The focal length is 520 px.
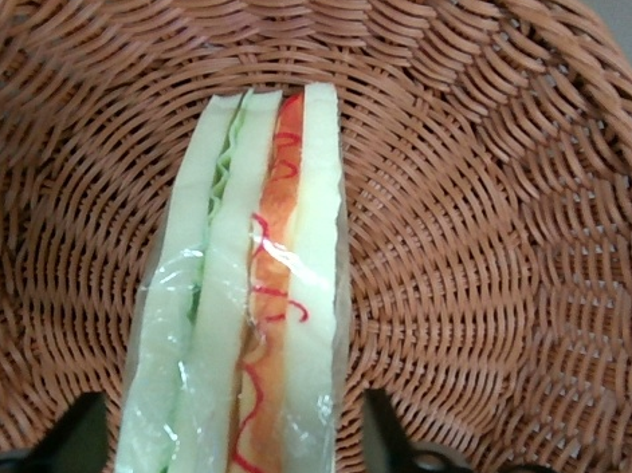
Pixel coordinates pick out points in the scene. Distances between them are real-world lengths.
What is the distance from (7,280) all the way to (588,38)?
23.0cm

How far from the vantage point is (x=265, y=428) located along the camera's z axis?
4.71 inches

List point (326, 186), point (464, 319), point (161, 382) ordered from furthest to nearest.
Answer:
point (464, 319) → point (326, 186) → point (161, 382)

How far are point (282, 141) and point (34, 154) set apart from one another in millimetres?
102

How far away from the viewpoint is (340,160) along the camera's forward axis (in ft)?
0.537

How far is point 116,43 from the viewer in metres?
0.181

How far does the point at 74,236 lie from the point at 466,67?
0.164 meters

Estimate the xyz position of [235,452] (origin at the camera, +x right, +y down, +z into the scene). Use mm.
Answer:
(-18, 50, 118)

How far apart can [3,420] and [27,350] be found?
29mm

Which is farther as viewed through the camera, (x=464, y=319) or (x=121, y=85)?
(x=464, y=319)

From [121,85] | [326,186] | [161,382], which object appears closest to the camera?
[161,382]

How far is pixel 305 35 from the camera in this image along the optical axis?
0.624ft

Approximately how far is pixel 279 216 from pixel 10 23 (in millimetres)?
103

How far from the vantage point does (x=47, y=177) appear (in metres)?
0.204

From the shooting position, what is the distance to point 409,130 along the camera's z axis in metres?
0.203

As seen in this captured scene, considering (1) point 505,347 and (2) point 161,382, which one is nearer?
(2) point 161,382

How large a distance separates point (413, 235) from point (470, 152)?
0.128 feet

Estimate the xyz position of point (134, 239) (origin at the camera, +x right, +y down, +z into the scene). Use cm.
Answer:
(-7.4, 0.1, 21.0)

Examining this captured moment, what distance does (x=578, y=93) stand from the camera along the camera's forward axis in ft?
0.544

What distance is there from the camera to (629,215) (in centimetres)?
17.4

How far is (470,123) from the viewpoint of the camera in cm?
20.4

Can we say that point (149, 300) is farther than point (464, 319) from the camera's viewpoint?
No

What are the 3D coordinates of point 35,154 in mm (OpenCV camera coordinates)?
(-108, -31, 197)
